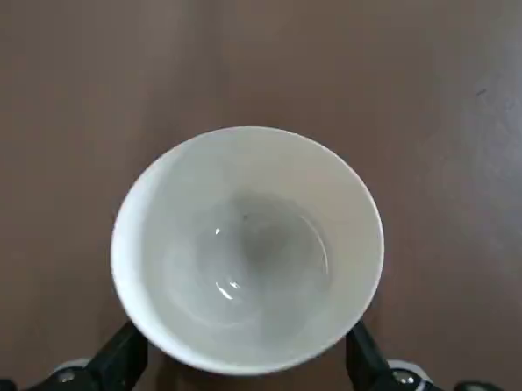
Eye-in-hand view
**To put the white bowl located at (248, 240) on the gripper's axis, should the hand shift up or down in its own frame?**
up

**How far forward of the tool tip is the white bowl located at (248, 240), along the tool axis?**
1.5 in

